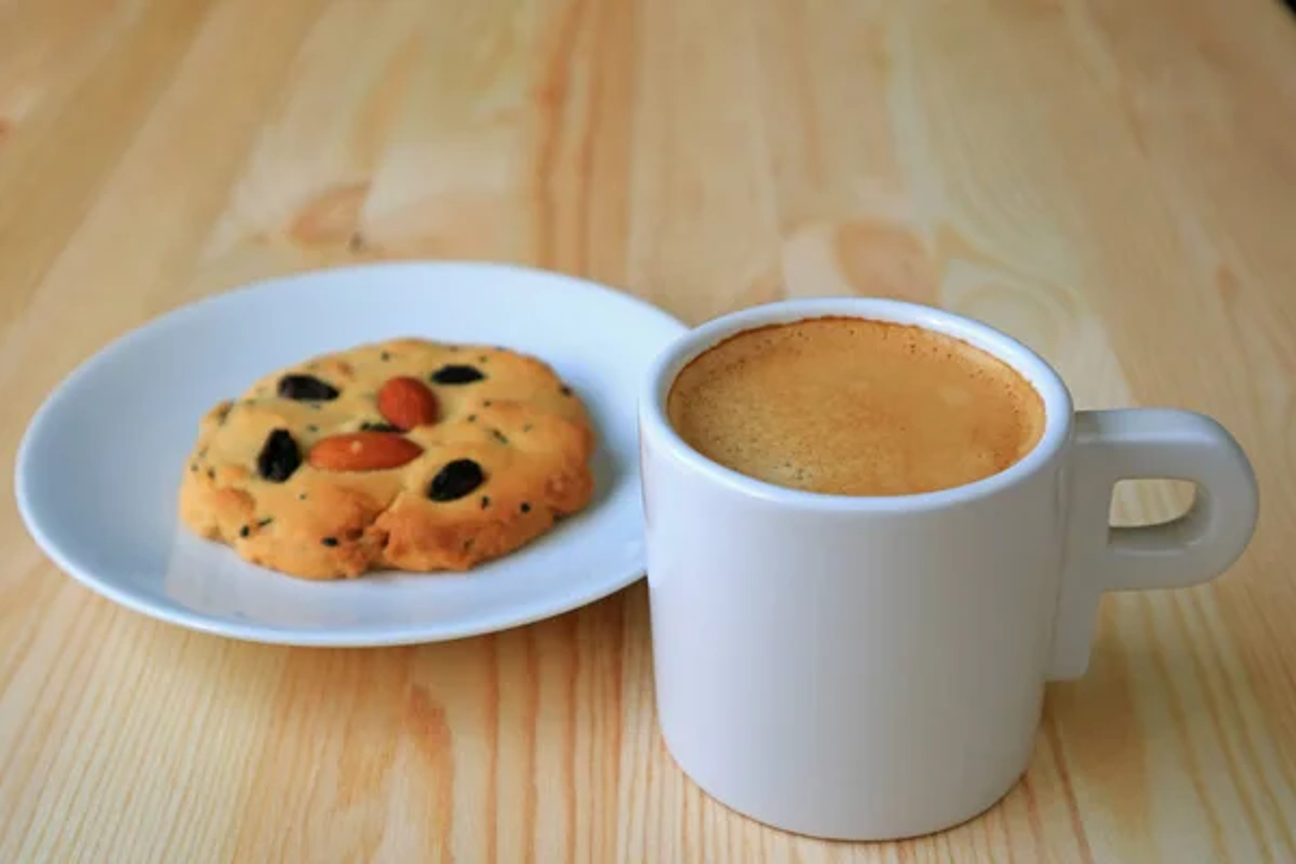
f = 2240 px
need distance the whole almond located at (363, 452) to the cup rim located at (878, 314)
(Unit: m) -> 0.12 m.
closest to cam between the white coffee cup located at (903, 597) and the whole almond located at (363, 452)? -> The white coffee cup.
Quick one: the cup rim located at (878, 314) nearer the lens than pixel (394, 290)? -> Yes.
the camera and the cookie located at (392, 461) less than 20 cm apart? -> No.
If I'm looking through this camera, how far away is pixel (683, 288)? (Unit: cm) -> 60 cm.
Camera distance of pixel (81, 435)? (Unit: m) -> 0.51 m.
